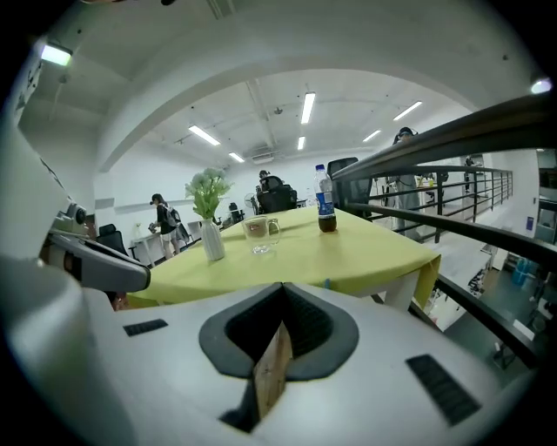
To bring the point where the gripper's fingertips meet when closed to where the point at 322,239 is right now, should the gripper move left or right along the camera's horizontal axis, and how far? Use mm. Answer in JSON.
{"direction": "right", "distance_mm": 128}

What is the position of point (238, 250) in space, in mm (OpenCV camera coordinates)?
(-150, 107, 422)

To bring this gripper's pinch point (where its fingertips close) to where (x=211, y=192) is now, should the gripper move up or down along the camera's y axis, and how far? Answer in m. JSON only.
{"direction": "up", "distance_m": 0.134}

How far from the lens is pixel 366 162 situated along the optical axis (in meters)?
0.506

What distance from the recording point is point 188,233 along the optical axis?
3583 mm

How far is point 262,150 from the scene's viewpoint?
5.537 metres

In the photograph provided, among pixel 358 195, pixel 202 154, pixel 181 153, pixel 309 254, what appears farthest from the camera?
pixel 202 154

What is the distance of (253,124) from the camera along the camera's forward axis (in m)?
3.630

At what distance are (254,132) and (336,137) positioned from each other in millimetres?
3636

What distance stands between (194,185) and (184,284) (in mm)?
305

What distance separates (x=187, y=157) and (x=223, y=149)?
1.399 meters

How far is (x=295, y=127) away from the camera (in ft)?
14.565

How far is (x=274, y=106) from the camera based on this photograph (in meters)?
3.052

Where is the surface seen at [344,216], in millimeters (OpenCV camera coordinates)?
(302, -11, 612)

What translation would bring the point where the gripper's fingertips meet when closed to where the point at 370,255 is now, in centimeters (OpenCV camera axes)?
(18.8, 2.4, 13.1)

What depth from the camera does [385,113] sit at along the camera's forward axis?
3212 mm

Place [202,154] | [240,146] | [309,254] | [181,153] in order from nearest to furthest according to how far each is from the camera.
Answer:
[309,254], [181,153], [202,154], [240,146]

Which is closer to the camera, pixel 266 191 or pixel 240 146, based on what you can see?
pixel 266 191

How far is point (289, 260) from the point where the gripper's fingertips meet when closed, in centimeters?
19.6

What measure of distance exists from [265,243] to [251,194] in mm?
5896

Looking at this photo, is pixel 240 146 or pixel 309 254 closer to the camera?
pixel 309 254

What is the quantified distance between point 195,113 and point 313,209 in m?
3.563

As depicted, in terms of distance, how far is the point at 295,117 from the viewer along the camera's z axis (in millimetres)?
3773

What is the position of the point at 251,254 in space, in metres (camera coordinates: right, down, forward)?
(-0.092, 0.105, 0.368)

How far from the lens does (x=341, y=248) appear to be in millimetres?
299

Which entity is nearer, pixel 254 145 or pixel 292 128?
pixel 292 128

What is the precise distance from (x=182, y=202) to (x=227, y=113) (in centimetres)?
288.9
